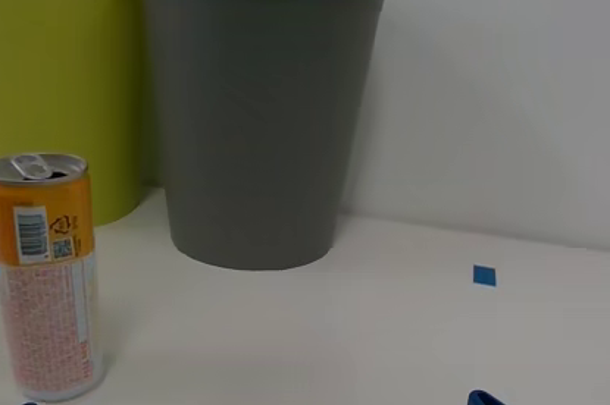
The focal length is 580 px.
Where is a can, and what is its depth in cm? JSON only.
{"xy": [40, 222], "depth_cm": 28.2}
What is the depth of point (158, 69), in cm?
45.9
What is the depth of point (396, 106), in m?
0.581
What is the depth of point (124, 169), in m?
0.586
